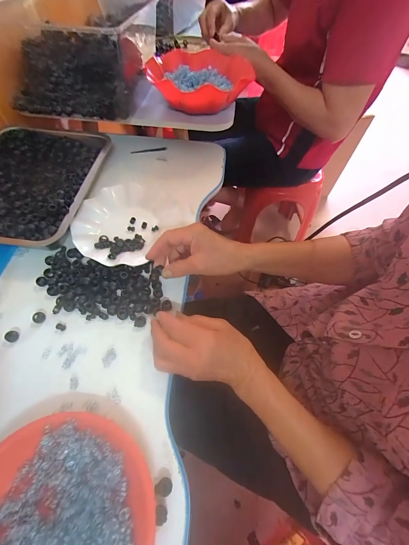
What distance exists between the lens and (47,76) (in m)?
0.533

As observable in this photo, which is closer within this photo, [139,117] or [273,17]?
[139,117]

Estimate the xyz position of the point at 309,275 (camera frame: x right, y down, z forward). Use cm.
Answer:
(15.9, 0.4, 37.6)

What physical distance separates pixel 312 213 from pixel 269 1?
0.661m

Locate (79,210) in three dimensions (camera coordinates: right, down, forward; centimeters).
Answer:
(-22.3, -11.0, 44.4)

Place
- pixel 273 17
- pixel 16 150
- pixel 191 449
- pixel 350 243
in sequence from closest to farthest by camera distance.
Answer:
pixel 350 243 → pixel 191 449 → pixel 16 150 → pixel 273 17

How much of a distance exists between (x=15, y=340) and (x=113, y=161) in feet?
1.346

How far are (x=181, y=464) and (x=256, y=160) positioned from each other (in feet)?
2.559

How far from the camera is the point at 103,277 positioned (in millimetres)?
386

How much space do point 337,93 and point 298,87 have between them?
0.082m

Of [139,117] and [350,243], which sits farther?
[139,117]

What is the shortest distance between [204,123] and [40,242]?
0.389 meters

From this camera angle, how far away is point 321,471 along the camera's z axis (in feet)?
0.855

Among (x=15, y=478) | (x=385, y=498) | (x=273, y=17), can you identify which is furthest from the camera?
(x=273, y=17)

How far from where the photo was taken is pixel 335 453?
26.1cm

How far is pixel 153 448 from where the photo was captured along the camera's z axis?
0.937 ft

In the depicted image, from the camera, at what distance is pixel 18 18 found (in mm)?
534

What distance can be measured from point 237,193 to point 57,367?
0.832 m

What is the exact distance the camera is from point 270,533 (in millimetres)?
679

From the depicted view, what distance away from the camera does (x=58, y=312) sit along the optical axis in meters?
0.365

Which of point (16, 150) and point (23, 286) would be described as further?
point (16, 150)

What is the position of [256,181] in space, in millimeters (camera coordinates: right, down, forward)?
(170, -300, 818)

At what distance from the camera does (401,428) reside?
0.214m
